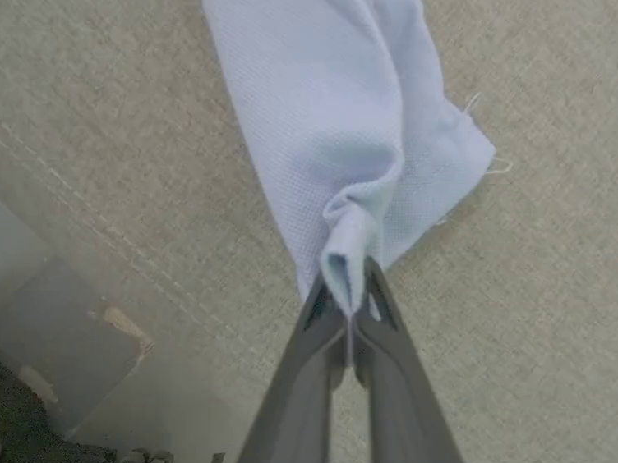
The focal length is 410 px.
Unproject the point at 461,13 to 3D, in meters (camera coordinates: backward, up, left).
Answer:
(-0.177, 0.098, -0.069)

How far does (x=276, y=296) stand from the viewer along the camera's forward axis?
16.5 cm

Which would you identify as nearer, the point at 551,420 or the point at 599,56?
the point at 551,420

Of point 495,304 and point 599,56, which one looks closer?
point 495,304

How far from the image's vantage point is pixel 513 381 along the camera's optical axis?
160 millimetres

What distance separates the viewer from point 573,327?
0.162 meters

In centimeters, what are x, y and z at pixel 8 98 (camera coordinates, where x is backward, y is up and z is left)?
(-17.3, 5.3, 11.9)

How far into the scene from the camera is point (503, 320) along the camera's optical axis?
162 mm

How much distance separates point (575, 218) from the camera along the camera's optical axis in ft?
0.552

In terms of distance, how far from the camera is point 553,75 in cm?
17.8

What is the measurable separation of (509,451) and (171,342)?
0.148 metres

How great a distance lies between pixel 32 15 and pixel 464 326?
21.7cm

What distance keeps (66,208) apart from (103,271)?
0.095ft

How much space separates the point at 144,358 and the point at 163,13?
139 millimetres

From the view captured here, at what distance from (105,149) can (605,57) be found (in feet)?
0.762

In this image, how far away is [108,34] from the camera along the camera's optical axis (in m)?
0.172

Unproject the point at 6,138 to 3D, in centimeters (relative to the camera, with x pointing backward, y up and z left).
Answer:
(-17.2, 3.7, 12.0)

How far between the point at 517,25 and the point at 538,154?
0.063m

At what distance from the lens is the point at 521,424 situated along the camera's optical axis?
0.158 m

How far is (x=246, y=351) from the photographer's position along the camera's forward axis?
0.541 ft
